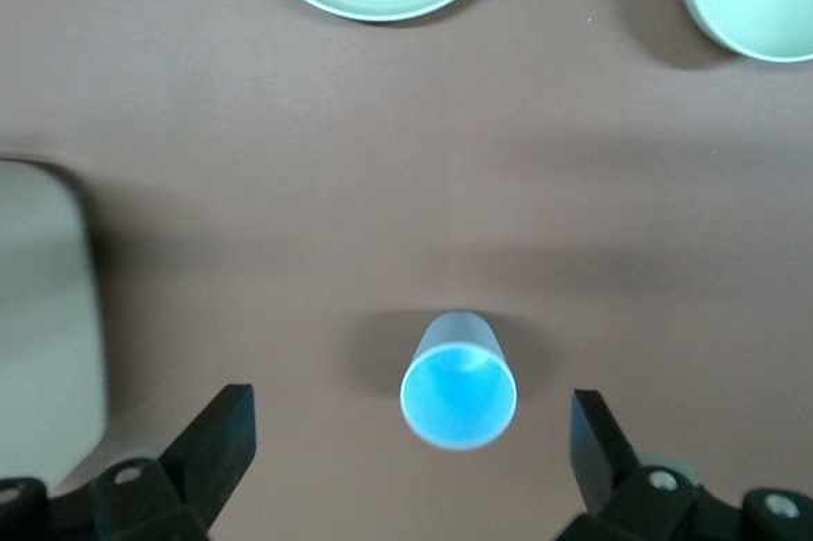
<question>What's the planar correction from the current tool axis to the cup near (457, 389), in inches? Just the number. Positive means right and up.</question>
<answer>[0.7, -3.8]</answer>
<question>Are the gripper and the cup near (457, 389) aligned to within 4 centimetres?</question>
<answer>No</answer>
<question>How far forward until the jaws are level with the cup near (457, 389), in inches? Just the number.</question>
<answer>9.6</answer>
